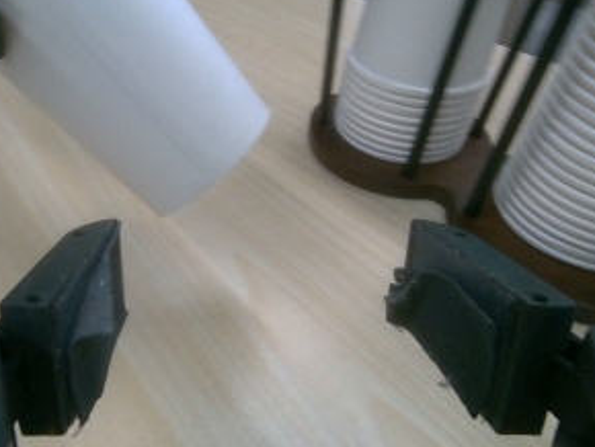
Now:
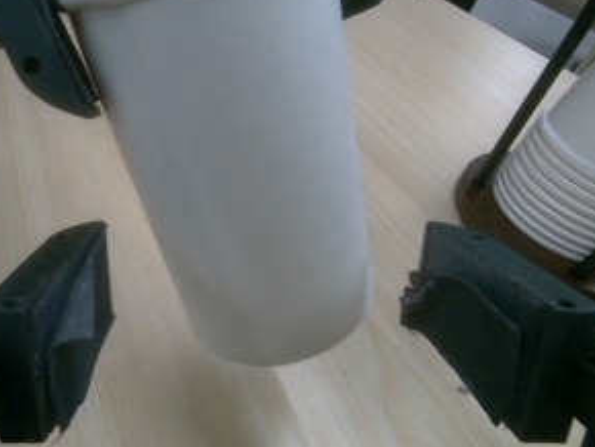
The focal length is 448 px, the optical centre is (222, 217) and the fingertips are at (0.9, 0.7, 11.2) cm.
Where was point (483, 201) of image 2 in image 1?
[328, 135]
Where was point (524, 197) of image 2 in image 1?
[354, 123]
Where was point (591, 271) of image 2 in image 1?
[416, 168]
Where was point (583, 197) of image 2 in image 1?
[390, 108]
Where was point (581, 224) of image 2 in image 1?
[396, 130]
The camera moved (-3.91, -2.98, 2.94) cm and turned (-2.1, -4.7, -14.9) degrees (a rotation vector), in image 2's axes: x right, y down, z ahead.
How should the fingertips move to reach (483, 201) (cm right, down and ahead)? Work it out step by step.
In image 1: (328, 135)
Lens distortion: small
With the camera's turn undone = (328, 135) rotated by (2.1, 4.7, 14.9) degrees = (389, 152)
Shift in x = 389 − 483 = -94 px
Pixels from centre = 389 − 222 = 167 px
Depth = (focal length × move right − pixels from centre × move ahead) ÷ shift = (448 × (-3.91) − 167 × 2.94) ÷ (-94) = (-1751.68 − 490.98) ÷ (-94) = -2242.66 ÷ (-94) = 23.9 cm
Right of the camera = (x − centre x) × depth ÷ focal length = (483 − 222) × 23.9 ÷ 448 = 13.9 cm
Down from the camera = (y − centre y) × depth ÷ focal length = (201 − 217) × 23.9 ÷ 448 = -0.9 cm
From the fingertips = (right, down, depth) − fingertips = (13.9, -0.9, 23.9) − (0.9, 0.7, 11.2) = (13.0, -1.6, 12.7) cm
Between the fingers? no
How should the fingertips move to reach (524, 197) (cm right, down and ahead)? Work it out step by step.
In image 1: (354, 123)
Lens distortion: small
With the camera's turn undone = (354, 123) rotated by (2.1, 4.7, 14.9) degrees = (419, 146)
Shift in x = 419 − 524 = -105 px
Pixels from centre = 419 − 222 = 197 px
Depth = (focal length × move right − pixels from centre × move ahead) ÷ shift = (448 × (-3.91) − 197 × 2.94) ÷ (-105) = (-1751.68 − 579.18) ÷ (-105) = -2330.86 ÷ (-105) = 22.2 cm
Right of the camera = (x − centre x) × depth ÷ focal length = (524 − 222) × 22.2 ÷ 448 = 15.0 cm
Down from the camera = (y − centre y) × depth ÷ focal length = (197 − 217) × 22.2 ÷ 448 = -1.0 cm
From the fingertips = (right, down, depth) − fingertips = (15.0, -1.0, 22.2) − (0.9, 0.7, 11.2) = (14.1, -1.7, 11.0) cm
Between the fingers? no
